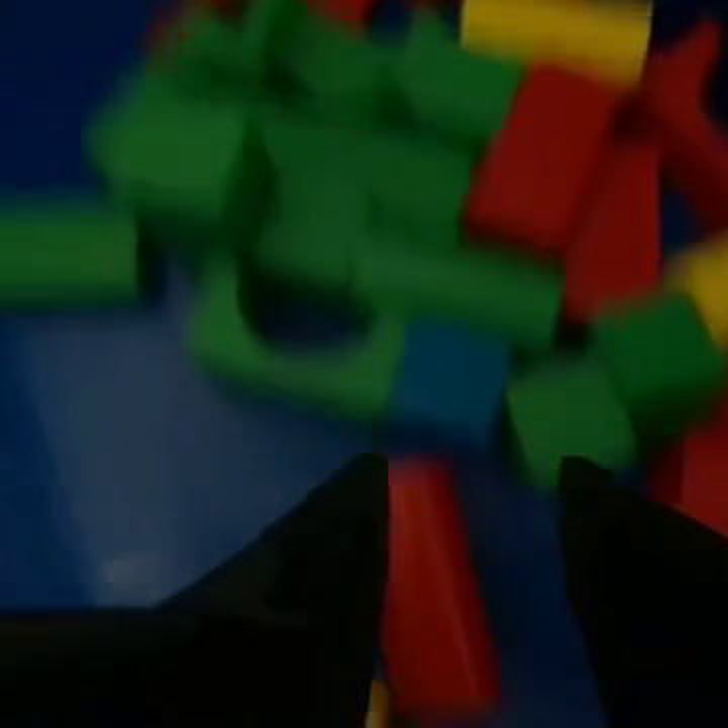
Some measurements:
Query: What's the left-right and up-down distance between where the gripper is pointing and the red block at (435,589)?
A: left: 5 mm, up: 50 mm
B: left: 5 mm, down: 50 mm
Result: B
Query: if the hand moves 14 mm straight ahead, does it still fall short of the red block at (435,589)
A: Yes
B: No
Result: A
